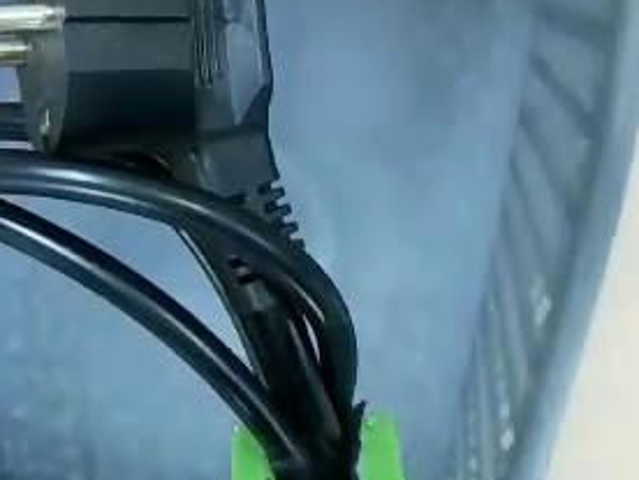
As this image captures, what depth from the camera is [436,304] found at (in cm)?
30.4

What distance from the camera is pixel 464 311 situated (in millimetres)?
304

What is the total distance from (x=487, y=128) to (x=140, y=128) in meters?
0.186

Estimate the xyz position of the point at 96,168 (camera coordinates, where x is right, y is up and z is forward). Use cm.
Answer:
(-3.1, 1.0, 11.4)

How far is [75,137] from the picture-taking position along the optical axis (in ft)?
0.367

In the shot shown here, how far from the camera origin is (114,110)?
0.110 meters

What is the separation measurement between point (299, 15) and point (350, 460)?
0.584ft

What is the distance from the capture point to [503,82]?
0.896 ft

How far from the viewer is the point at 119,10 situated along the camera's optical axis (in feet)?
0.353

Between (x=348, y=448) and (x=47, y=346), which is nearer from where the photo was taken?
(x=348, y=448)

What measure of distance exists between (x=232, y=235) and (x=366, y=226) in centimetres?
18.1

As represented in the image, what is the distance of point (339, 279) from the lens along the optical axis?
308 millimetres

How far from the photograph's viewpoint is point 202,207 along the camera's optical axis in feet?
0.388

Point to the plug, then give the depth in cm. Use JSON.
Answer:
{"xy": [137, 42], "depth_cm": 10.9}

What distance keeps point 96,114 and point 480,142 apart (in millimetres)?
192

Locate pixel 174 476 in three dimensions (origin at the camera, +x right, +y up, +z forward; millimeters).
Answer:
(-61, -102, 350)

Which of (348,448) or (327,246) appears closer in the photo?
(348,448)

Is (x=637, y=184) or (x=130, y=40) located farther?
(x=637, y=184)
